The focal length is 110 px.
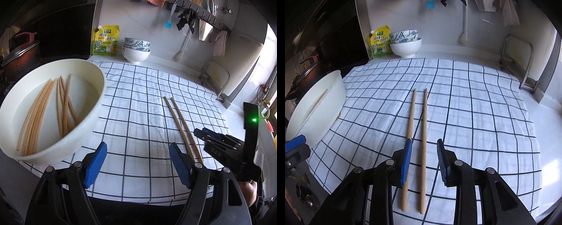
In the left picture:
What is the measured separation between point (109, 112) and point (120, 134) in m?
0.062

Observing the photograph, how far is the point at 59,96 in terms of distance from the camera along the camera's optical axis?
0.664ft

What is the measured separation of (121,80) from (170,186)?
330mm

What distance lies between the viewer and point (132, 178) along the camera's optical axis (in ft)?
0.521

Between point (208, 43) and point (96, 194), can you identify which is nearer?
point (96, 194)

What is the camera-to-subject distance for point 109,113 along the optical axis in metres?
0.242

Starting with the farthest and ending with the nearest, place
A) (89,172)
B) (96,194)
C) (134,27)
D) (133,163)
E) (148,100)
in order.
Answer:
(134,27) → (148,100) → (133,163) → (96,194) → (89,172)

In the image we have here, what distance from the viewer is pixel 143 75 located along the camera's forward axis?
0.384 m

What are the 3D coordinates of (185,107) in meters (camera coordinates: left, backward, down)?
(-0.160, -0.330, -0.030)

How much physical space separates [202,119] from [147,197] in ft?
0.963

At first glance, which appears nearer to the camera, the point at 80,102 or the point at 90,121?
the point at 90,121

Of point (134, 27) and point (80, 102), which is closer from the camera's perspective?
point (80, 102)

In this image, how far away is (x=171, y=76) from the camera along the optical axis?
16.05 inches

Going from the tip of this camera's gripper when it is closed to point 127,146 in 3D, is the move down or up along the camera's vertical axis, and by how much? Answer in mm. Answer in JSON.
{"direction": "down", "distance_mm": 25}

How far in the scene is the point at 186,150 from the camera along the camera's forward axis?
8.75 inches

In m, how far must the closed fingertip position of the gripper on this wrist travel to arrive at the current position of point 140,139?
0.086

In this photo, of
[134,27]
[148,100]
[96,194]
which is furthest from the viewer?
[134,27]

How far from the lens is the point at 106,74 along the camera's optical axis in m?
0.344

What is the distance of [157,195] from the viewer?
5.69 inches

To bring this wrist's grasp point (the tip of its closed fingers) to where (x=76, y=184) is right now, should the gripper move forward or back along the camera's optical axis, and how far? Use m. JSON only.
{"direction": "back", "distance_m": 0.082}

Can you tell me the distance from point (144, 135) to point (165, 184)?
11.2cm

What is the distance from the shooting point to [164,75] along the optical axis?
15.99 inches

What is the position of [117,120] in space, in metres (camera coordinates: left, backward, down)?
(0.046, -0.233, 0.011)

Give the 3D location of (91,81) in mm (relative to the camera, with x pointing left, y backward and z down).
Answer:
(126, -254, -93)

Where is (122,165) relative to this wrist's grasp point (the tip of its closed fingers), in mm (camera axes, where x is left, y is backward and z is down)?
(28, -40, 53)

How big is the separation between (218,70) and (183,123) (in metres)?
0.438

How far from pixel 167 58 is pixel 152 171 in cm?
57.4
